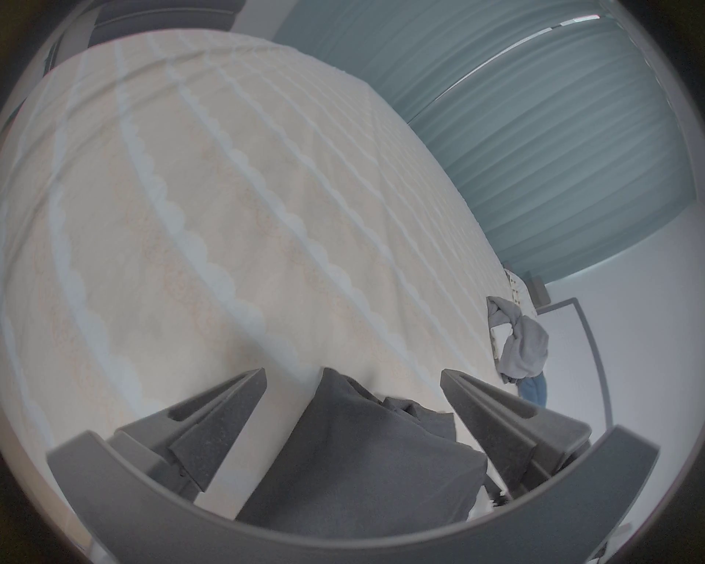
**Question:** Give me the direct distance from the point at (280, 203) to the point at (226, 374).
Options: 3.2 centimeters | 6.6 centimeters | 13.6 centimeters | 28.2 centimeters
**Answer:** 13.6 centimeters

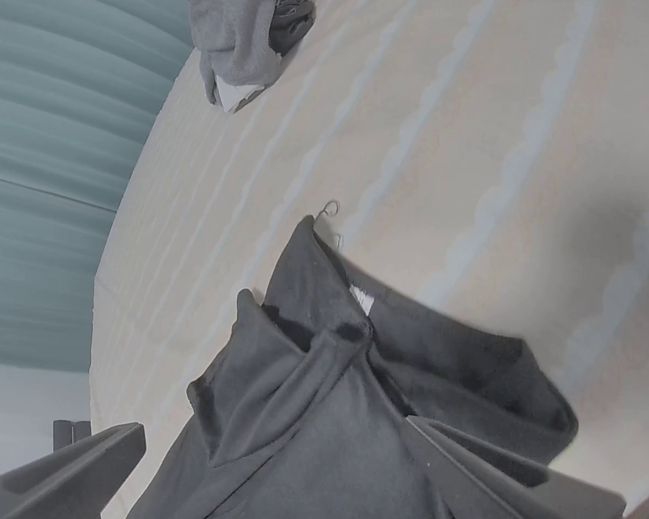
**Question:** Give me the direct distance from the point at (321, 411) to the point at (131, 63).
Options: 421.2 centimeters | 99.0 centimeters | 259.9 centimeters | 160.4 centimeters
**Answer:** 160.4 centimeters

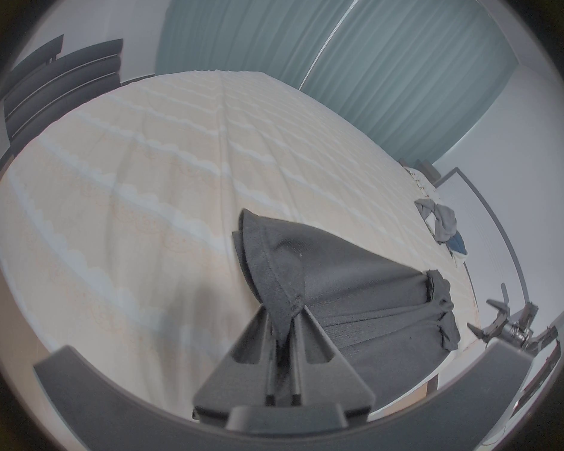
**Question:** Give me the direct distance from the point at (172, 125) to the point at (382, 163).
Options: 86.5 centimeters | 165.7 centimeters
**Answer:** 86.5 centimeters

